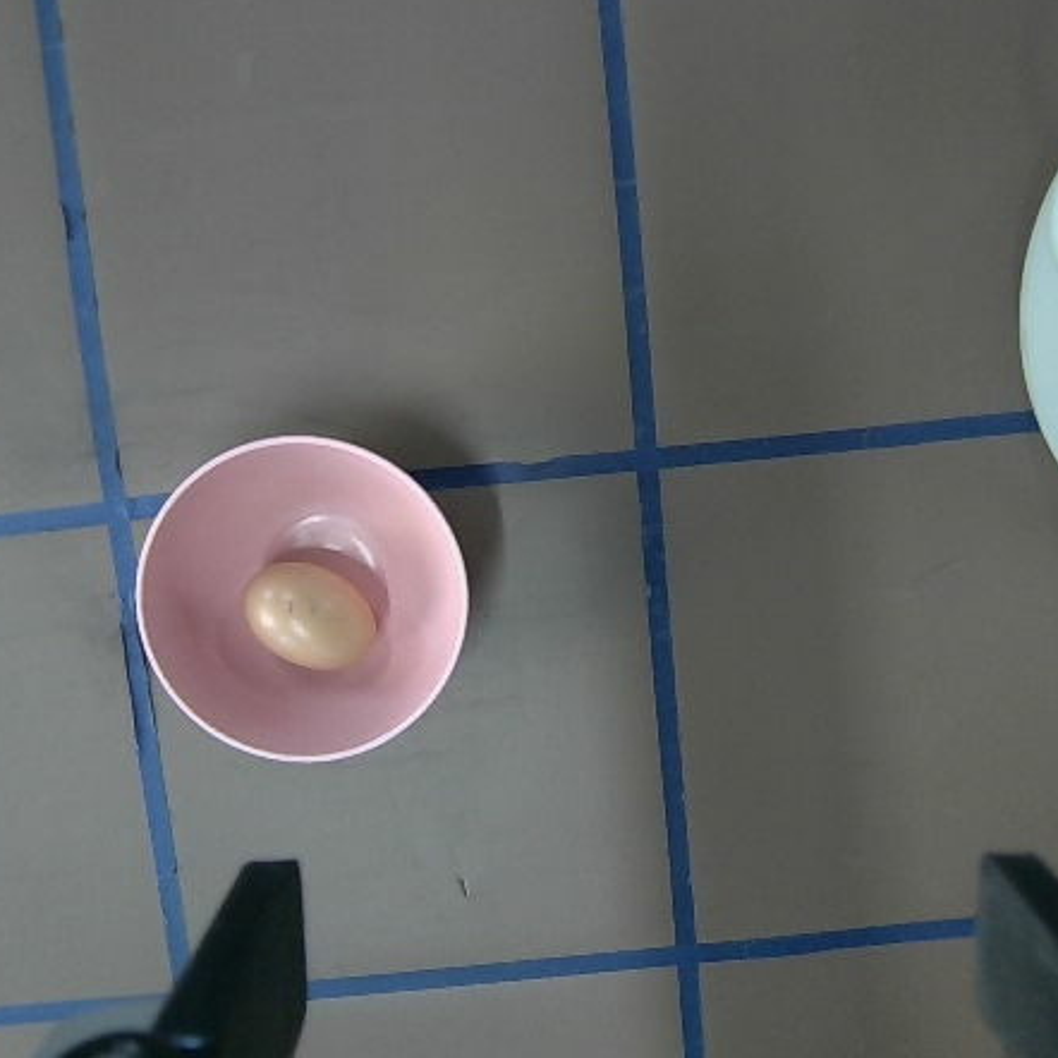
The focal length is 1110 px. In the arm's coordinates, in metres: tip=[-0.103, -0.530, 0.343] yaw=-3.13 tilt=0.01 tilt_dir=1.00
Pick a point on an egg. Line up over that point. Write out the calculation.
Egg: at (305, 609)
Where the gripper would land: (579, 528)
Gap right in the picture ≈ -0.117 m
Gap up in the picture ≈ -0.029 m
Picture right, in the arm's axes = (cos(yaw), sin(yaw)) = (cos(-3.13), sin(-3.13)) = (-1.000, -0.012)
Picture up, in the arm's axes = (-sin(yaw), cos(yaw)) = (0.012, -1.000)
Move = gap right * picture right + gap up * picture up = -0.117 * (-1.000, -0.012) + (-0.029) * (0.012, -1.000) = (0.117, 0.030) m
Target = tip + move = (-0.103, -0.530) + (0.117, 0.030) = (0.014, -0.500) m
Distance to move = sqrt(0.117^2 + 0.030^2) = 0.121 m
Lined up already (within 0.02 m)? 0.121 >= 0.02, so no
